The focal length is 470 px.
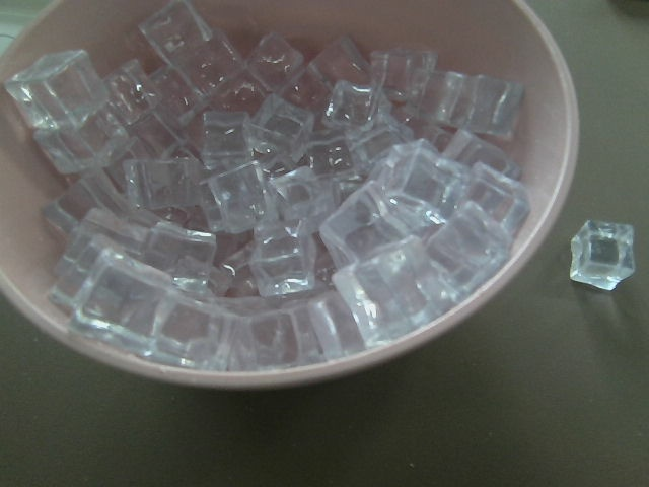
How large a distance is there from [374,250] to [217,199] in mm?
82

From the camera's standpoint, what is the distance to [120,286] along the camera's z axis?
0.147m

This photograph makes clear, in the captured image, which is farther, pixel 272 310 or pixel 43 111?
pixel 43 111

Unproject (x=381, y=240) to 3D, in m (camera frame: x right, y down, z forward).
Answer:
(0.021, -0.002, 0.171)

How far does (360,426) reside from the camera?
201 mm

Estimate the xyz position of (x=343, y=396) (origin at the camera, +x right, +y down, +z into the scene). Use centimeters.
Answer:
(0.8, 6.6, 20.7)

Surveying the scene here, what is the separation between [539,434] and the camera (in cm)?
19.7

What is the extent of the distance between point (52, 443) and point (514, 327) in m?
0.212

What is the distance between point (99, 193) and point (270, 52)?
0.107m

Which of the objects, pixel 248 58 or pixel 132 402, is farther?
pixel 248 58

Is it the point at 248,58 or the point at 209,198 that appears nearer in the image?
the point at 209,198

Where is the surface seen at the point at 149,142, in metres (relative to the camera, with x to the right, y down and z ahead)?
(-0.084, -0.050, 0.227)

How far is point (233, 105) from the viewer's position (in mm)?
234

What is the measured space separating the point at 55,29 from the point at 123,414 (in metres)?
0.172

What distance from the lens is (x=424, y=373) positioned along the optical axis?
0.210m

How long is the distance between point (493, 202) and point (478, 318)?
75 millimetres

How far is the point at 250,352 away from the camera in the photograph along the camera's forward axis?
153 mm

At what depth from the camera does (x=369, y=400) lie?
20.6 centimetres

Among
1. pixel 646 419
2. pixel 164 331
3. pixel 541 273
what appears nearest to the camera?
pixel 164 331

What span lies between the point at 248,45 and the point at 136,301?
15.3 centimetres

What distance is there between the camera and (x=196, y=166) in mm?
231

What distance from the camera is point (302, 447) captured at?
0.198 metres

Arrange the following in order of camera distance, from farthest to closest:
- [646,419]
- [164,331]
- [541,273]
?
[541,273], [646,419], [164,331]
